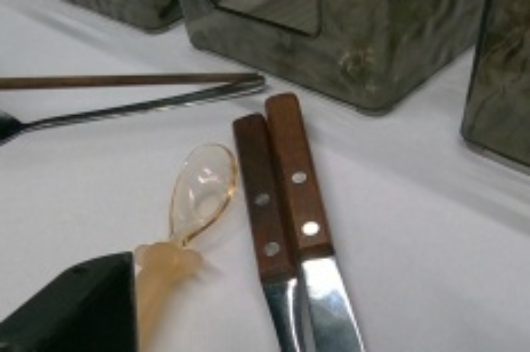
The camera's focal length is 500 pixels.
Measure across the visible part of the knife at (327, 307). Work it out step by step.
Real span ≈ 1.3 cm
Opposite edges: (310, 312), (347, 302)
Span in pixels = √((347 − 310)² + (312 − 302)²) = 38 px
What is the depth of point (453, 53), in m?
0.257
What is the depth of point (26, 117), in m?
0.276
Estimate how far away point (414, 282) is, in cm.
16.8
